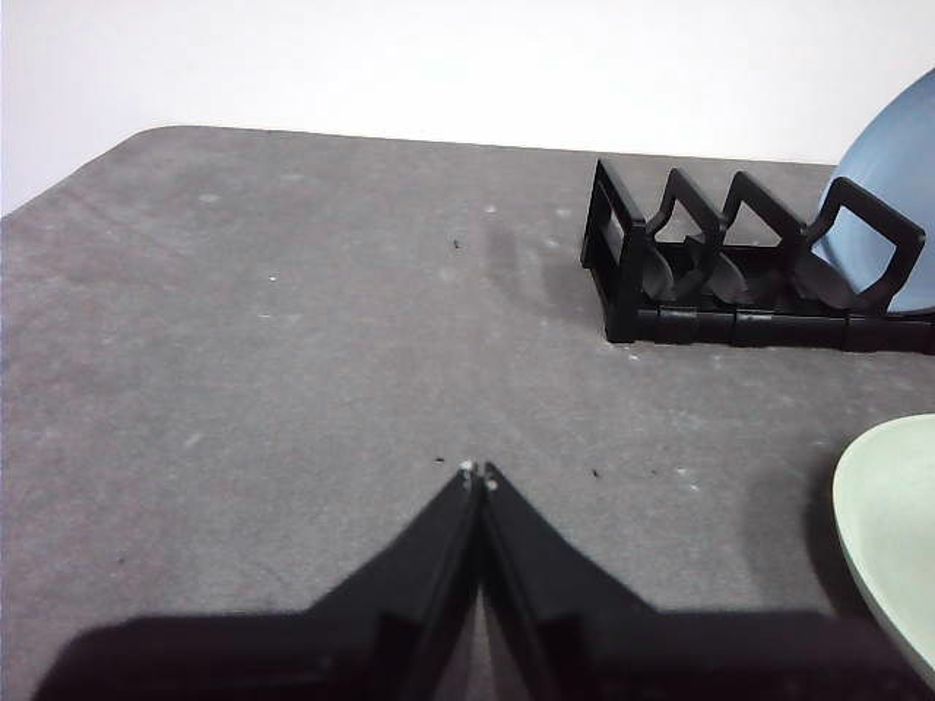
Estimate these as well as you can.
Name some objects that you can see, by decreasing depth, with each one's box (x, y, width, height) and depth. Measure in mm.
- light blue plate: [814, 70, 121, 244]; 479 mm
- black dish rack: [581, 161, 354, 194]; 407 mm
- pale green bowl: [833, 415, 102, 273]; 300 mm

